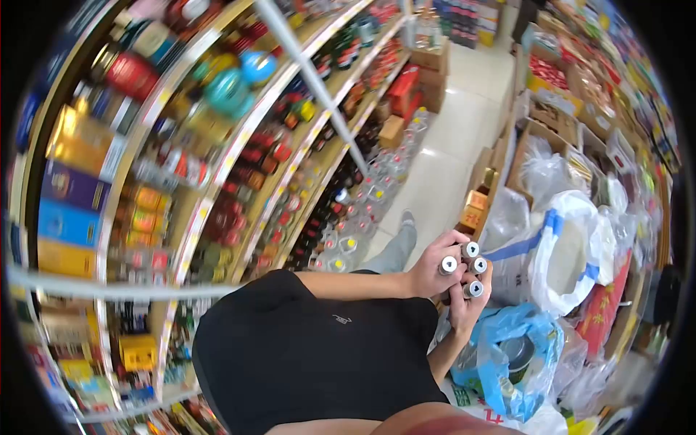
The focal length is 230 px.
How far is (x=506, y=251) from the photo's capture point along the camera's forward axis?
0.596 m

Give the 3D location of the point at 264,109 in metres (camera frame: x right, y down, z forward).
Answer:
(-0.258, -0.357, 0.609)

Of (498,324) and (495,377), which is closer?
(495,377)

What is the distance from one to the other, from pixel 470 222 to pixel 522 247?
0.470m

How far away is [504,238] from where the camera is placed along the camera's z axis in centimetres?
65.2

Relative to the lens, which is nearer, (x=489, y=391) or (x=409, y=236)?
(x=489, y=391)

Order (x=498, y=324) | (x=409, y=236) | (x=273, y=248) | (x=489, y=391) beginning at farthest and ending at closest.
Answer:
(x=409, y=236)
(x=273, y=248)
(x=498, y=324)
(x=489, y=391)

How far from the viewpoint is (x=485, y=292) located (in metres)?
0.331

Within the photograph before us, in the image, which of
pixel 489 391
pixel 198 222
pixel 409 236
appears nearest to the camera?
pixel 489 391

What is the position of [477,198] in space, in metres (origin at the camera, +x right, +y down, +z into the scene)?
(0.701, -0.130, 1.048)

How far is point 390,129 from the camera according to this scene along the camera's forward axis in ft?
4.771

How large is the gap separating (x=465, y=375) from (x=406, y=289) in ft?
1.440

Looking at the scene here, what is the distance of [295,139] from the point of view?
2.914 ft

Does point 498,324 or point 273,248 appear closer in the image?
point 498,324

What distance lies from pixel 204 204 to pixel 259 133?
36.5 cm

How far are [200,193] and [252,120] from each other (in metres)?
0.276

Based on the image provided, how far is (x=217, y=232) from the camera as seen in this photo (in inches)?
30.80

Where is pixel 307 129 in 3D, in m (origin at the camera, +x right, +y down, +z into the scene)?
(-0.165, -0.398, 0.889)

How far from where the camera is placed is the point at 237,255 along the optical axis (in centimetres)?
85.8

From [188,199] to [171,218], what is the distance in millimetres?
136

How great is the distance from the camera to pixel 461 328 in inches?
13.65

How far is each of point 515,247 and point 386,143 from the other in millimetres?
1182

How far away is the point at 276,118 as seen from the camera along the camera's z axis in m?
0.803
